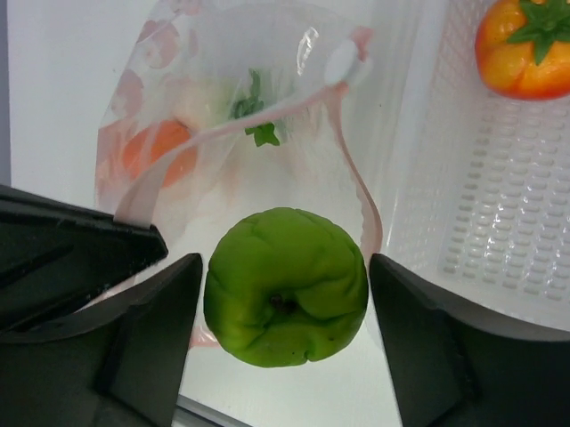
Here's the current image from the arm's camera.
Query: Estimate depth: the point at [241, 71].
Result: 382 millimeters
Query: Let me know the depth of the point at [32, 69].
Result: 539 millimeters
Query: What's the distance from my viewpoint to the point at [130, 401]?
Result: 82 millimeters
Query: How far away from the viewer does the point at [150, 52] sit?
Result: 437 millimeters
